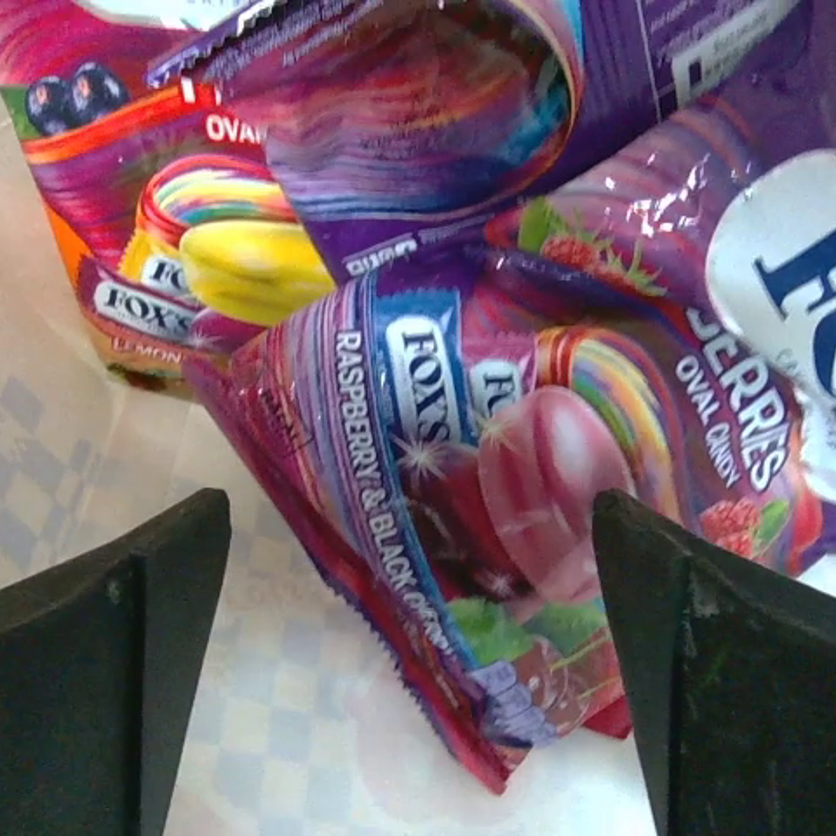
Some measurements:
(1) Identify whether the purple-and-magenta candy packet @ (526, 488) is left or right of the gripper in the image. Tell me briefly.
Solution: Confirmed: right.
